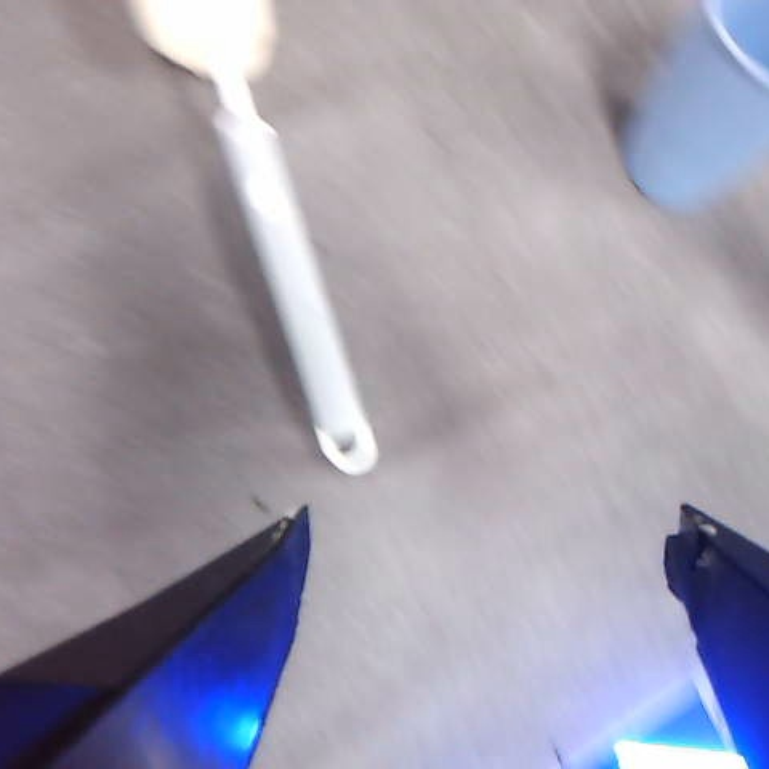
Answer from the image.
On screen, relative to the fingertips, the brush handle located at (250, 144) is higher.
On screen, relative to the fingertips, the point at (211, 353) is higher.
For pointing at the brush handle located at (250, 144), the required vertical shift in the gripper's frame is up.
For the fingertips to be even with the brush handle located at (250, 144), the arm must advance 21.9 cm.
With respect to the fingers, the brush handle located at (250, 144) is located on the left.
